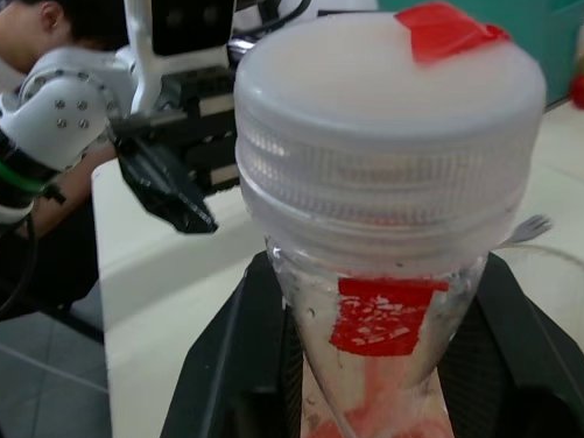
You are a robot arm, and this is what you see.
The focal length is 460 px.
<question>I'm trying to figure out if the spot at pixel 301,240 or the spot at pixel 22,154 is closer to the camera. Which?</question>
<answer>the spot at pixel 301,240</answer>
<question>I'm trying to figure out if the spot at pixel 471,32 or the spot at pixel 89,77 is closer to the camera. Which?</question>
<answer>the spot at pixel 471,32</answer>
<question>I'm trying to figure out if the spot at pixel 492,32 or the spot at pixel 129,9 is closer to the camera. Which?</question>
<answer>the spot at pixel 492,32</answer>
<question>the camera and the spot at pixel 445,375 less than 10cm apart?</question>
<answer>yes</answer>
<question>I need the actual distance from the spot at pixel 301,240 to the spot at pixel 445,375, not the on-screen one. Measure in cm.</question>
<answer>about 3.7cm</answer>
